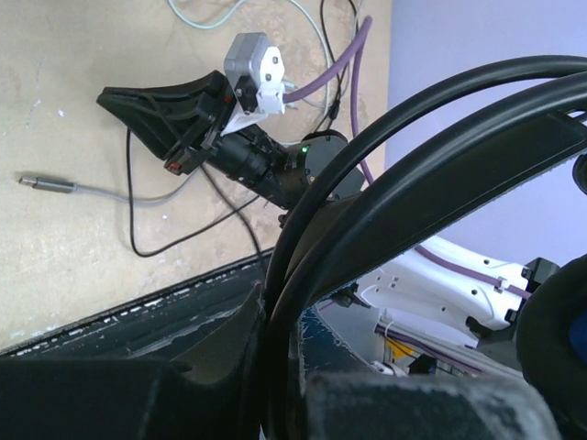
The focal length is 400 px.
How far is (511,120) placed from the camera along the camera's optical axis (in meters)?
0.08

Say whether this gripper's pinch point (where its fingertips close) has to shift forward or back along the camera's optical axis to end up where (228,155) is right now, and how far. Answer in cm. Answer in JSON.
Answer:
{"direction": "forward", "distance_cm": 22.3}

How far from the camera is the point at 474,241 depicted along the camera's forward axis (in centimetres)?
80.8

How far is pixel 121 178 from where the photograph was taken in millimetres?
466

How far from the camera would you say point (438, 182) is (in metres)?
0.09

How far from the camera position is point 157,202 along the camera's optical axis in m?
0.50

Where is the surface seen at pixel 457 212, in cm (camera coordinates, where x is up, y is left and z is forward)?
(0.2, -3.8, 9.0)

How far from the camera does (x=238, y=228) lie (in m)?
0.61

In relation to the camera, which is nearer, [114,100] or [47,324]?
[114,100]

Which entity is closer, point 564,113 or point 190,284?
point 564,113

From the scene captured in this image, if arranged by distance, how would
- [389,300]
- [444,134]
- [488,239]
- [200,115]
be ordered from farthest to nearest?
1. [488,239]
2. [389,300]
3. [200,115]
4. [444,134]

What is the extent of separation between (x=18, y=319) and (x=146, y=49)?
0.33m

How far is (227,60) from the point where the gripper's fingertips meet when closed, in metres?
0.21

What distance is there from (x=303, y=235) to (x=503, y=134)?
0.06m

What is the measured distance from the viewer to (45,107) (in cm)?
39.7

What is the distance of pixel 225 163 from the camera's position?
379 mm

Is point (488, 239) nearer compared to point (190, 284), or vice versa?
point (190, 284)

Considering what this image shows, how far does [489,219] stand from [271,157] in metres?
0.58

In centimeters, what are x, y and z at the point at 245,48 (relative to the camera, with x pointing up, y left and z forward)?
(12.9, 3.6, 29.7)

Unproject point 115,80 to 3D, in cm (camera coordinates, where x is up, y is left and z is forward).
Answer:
(15.4, 19.6, 43.9)

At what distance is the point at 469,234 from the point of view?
81.3 cm

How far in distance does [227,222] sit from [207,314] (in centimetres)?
14.1

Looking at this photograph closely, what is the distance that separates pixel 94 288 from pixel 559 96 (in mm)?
496

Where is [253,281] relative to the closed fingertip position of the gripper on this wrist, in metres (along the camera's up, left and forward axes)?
(-0.075, 0.062, 0.500)

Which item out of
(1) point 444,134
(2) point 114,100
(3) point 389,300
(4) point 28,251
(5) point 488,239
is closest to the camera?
(1) point 444,134

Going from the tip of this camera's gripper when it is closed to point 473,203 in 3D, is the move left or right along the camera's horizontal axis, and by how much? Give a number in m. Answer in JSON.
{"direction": "right", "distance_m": 0.044}

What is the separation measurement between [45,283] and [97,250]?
0.202ft
